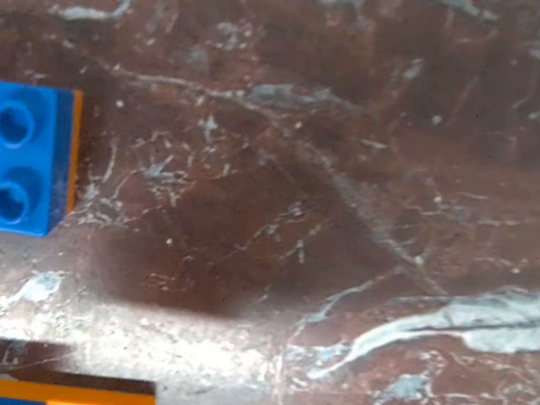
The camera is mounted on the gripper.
What's the z-distance of the surface at column 193, row 213 from the camera? Tell me briefly. Approximately 148 millimetres.
How far back from the lens is the surface at column 323, row 246? Tell me briefly. 155 millimetres, roughly.
Under 70 millimetres from the camera, the surface at column 514, row 195? Return a boolean. false
Depth of the surface at column 80, row 80 from the viewer? Answer in a sentence. That's 137 millimetres.
What is the direct line distance between the surface at column 514, row 195 and the surface at column 80, row 80? Tell me briefly. Around 118 millimetres, point to point.
